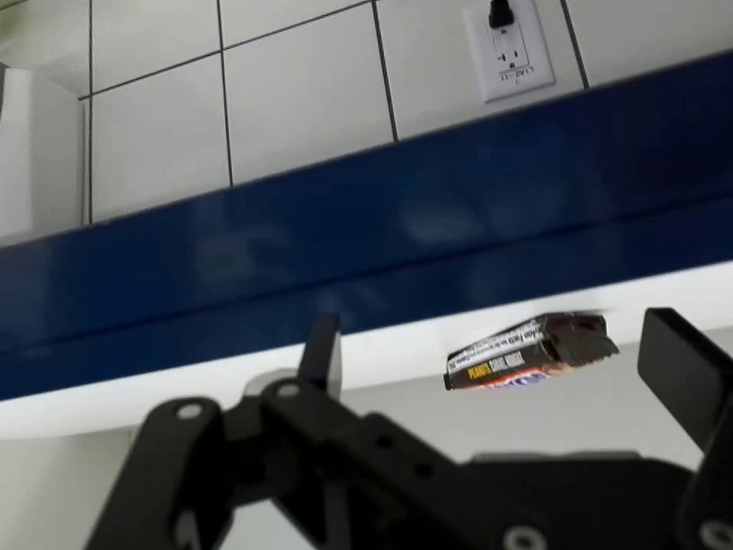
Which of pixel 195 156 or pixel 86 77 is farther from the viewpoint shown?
pixel 86 77

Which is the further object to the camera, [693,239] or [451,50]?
[451,50]

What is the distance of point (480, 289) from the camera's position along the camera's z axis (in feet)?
0.658

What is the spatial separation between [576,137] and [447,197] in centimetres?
5.2

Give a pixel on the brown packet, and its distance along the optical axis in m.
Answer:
(529, 354), 0.235 m

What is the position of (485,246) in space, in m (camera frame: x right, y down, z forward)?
(0.044, -0.011, 0.204)

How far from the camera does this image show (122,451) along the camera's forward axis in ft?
1.926

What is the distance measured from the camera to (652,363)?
0.147 meters

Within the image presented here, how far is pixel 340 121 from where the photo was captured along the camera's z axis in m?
0.629

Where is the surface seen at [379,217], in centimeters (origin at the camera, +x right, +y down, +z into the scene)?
(0.5, -2.3, 21.9)

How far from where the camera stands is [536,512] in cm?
7.3

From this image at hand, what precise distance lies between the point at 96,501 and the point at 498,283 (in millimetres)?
510

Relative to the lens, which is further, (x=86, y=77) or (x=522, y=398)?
(x=86, y=77)

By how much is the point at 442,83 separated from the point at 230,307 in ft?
1.479

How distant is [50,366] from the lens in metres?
0.252

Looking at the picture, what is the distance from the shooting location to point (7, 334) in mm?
264

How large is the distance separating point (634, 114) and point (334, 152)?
0.452 meters

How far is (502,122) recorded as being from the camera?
0.211m
